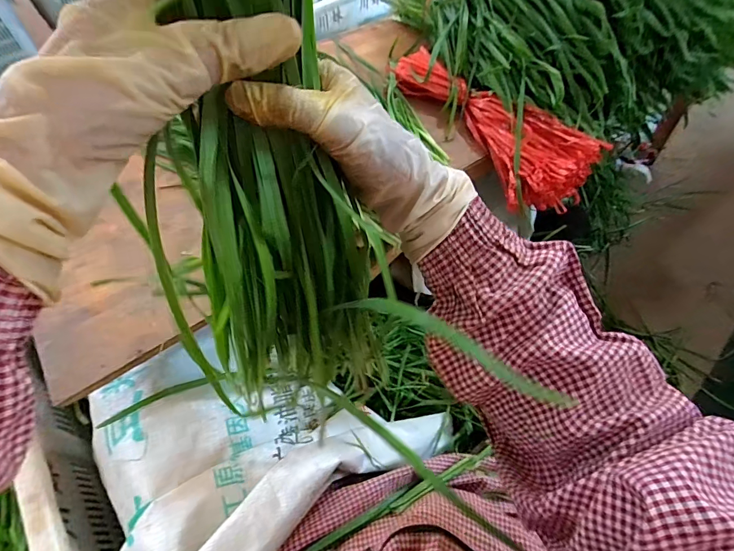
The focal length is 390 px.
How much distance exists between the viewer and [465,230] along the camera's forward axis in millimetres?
233

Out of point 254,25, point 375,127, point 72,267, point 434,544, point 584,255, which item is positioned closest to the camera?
point 254,25

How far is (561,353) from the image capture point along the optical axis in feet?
0.725

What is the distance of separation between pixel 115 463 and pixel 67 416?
236 millimetres

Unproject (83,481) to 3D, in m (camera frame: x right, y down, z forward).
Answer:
(-0.368, 0.268, 0.520)

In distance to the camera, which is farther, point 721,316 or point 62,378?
point 721,316

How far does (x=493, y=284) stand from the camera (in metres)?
0.232

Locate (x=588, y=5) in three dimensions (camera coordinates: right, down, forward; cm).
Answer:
(28.4, -34.4, 49.9)

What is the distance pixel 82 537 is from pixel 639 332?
1.020 m

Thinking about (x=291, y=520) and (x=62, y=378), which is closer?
(x=291, y=520)

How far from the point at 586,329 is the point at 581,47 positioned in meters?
0.434

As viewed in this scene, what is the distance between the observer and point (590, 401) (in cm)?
22.4

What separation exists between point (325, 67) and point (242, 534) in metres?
0.370

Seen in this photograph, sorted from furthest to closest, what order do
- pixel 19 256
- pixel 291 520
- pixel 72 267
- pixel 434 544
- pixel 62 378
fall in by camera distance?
pixel 72 267 → pixel 62 378 → pixel 291 520 → pixel 434 544 → pixel 19 256

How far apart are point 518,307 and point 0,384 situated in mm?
238

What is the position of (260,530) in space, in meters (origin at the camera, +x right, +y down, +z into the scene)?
(-0.092, 0.222, 0.344)

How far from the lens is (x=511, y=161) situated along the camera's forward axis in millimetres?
502

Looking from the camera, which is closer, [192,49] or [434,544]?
[192,49]

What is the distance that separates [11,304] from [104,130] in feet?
0.232

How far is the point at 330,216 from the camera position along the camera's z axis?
9.44 inches

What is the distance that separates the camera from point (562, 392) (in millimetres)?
229

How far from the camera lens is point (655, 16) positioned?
482 mm

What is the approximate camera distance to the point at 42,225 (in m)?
0.140
